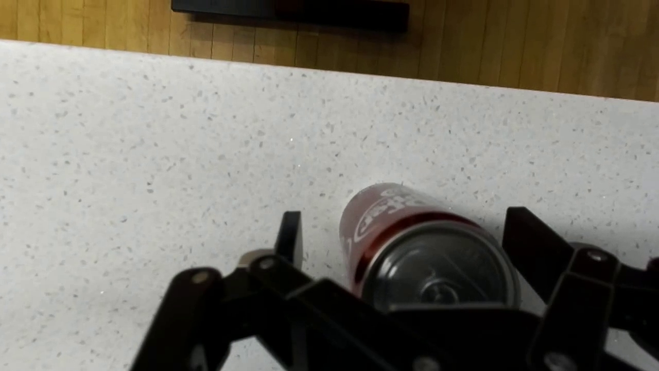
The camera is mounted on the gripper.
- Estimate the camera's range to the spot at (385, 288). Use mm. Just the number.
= 129
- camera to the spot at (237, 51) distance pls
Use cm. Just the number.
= 104.6
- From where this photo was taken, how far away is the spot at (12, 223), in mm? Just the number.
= 219
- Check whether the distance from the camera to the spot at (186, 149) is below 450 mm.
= Yes
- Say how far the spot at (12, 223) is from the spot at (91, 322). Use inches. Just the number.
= 2.9
